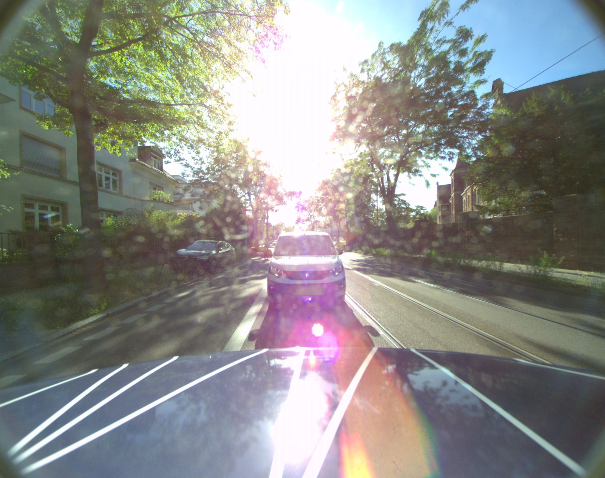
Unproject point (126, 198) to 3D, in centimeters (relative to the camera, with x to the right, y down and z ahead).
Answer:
(-1410, -337, 1689)

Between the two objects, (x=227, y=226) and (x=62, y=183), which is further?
(x=227, y=226)

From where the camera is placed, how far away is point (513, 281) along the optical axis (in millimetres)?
7022

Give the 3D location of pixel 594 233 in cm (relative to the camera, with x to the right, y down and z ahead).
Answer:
(1004, -27, 734)

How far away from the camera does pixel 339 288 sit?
14.4 feet

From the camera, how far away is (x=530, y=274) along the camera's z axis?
630cm

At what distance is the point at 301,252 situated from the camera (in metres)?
6.68

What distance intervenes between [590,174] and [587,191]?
3.79 ft

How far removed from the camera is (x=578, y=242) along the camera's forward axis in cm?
769

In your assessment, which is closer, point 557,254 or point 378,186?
point 557,254

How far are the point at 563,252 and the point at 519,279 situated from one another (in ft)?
10.5

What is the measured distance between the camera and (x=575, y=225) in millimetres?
7757

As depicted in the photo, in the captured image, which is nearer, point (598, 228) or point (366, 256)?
point (598, 228)

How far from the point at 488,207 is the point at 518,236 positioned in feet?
32.7

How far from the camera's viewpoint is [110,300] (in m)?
5.28

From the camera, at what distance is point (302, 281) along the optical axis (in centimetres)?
425

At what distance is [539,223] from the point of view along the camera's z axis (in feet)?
29.3

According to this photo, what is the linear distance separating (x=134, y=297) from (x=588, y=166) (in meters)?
22.4

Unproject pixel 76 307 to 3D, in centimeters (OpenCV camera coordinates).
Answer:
(-515, 149, 482)

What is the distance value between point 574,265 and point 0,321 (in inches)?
635

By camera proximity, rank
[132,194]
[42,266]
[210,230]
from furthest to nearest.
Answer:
[210,230], [132,194], [42,266]

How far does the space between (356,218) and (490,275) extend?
116ft

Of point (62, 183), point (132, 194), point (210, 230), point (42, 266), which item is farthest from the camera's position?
point (210, 230)
